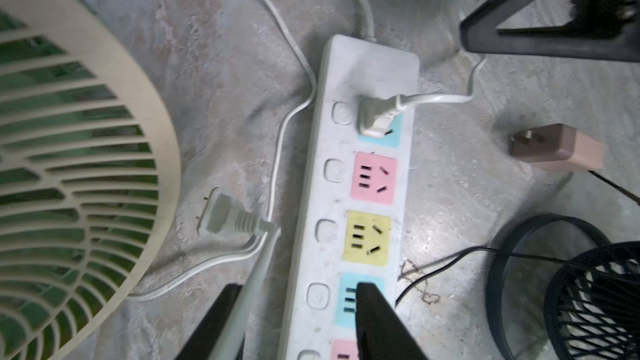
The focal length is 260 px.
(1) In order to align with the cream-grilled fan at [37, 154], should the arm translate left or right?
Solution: Left.
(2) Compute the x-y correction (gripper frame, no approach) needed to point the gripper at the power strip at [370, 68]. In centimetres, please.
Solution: 5.5 cm right, 4.9 cm up.
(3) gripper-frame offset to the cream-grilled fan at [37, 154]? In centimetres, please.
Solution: 9.6 cm left, 4.4 cm up, 2.1 cm forward.
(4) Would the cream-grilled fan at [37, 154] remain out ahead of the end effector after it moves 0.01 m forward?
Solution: Yes.
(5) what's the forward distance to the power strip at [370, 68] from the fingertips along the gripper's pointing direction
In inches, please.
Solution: 5.7 in.
